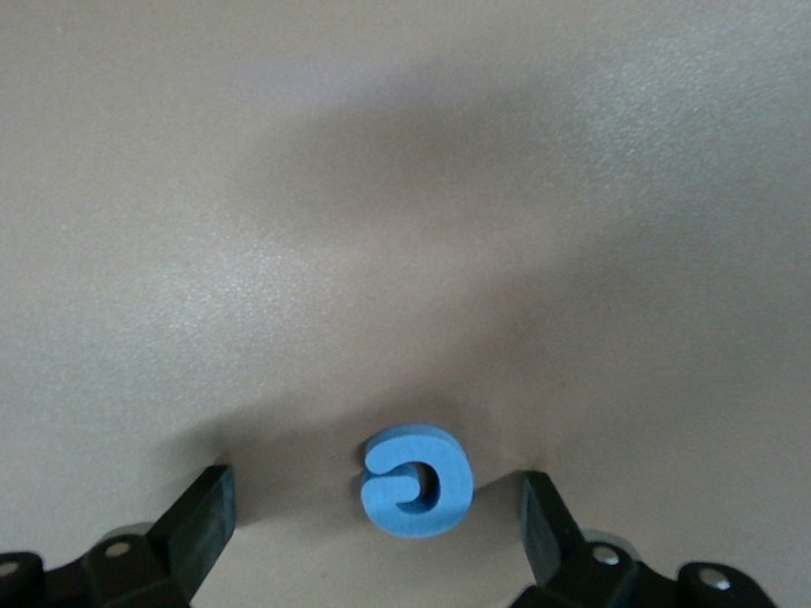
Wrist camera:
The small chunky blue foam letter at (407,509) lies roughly 26 mm from the fingertips.
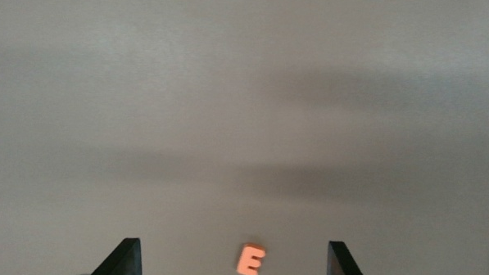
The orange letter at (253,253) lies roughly 158 mm from the fingertips.
